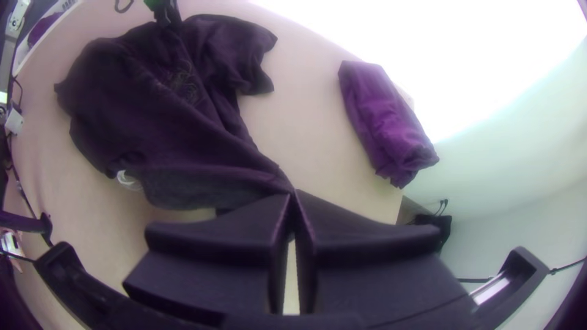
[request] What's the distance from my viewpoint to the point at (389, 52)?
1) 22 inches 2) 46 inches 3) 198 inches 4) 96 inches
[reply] 1
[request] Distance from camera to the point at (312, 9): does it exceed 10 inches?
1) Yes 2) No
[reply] 1
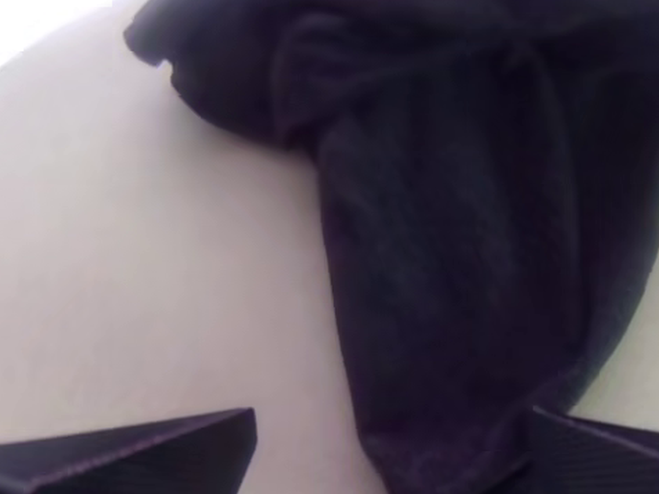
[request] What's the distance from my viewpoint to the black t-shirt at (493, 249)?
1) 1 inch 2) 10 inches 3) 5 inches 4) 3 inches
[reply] 3
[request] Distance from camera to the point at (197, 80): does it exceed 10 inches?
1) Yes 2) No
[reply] 2
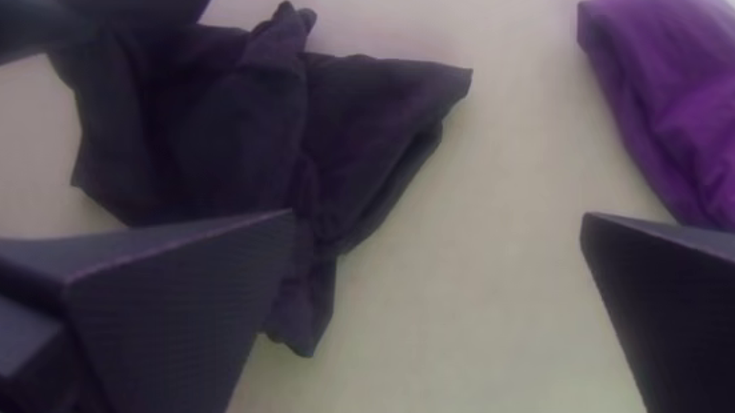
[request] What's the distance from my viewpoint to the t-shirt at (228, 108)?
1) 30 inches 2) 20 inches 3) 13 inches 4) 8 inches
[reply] 3
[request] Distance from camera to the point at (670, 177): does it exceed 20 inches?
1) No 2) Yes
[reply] 1
